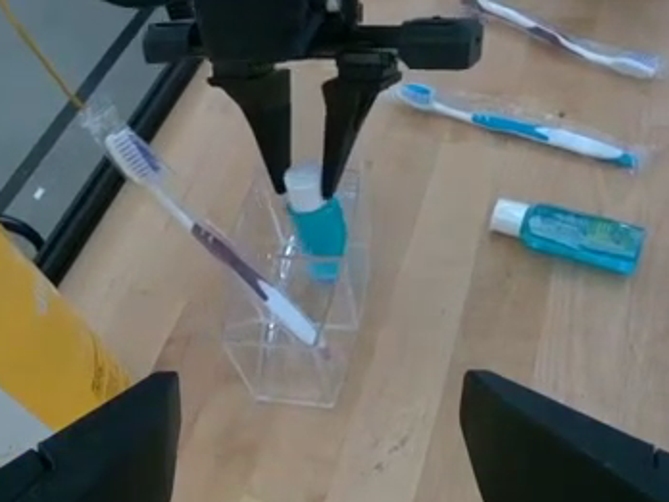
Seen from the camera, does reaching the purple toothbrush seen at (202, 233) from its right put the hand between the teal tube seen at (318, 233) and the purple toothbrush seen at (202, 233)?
Yes.
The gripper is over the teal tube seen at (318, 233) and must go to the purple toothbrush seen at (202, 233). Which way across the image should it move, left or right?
Left.
